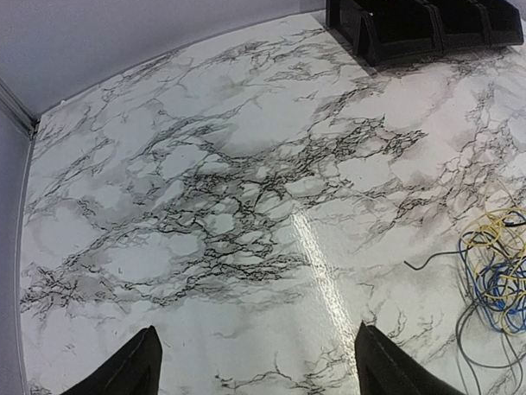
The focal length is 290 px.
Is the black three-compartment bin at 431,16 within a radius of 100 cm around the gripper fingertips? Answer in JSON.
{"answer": true}
